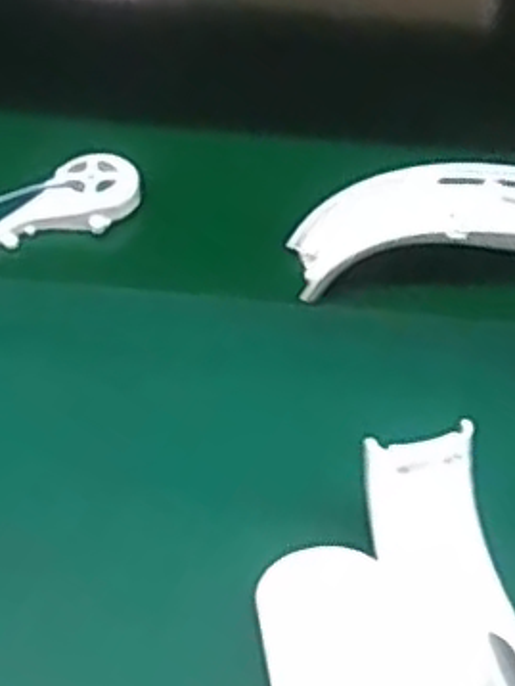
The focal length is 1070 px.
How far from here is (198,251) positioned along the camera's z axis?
0.568 m

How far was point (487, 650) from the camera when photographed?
0.392m

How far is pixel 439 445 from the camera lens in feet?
1.341

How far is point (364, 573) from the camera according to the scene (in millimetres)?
418

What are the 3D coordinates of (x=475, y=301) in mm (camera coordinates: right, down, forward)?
(111, -21, 543)

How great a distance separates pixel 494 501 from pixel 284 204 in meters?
0.193

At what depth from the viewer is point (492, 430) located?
0.498 metres

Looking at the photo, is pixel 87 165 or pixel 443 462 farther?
pixel 87 165

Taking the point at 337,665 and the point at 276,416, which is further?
the point at 276,416

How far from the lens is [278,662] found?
0.384 metres

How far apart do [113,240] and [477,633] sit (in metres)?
0.287

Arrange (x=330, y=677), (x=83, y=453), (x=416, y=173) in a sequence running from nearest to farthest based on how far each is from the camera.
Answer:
(x=330, y=677) → (x=83, y=453) → (x=416, y=173)

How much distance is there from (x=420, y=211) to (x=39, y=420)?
0.211m

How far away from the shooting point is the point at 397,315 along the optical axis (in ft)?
1.773

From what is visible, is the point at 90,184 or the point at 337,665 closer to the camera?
the point at 337,665

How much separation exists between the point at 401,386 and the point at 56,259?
0.637ft

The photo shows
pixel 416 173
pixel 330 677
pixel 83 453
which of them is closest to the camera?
pixel 330 677

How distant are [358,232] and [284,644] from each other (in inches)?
8.98

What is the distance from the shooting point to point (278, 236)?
22.28 inches

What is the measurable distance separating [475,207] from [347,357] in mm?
104

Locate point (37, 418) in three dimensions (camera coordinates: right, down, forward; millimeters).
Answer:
(-100, 34, 496)

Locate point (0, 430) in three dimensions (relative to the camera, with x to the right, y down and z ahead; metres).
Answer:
(-0.115, 0.039, 0.490)

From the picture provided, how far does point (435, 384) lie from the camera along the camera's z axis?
50.9 cm
